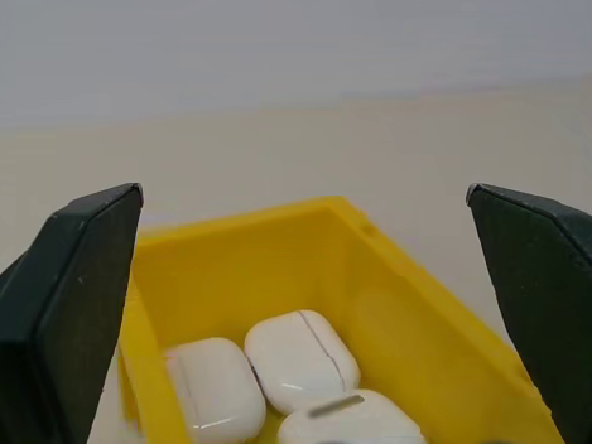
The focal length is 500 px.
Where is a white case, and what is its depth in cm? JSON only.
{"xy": [304, 365], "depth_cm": 22.1}
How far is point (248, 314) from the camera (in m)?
0.26
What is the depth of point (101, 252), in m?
0.08
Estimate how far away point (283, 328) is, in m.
0.24
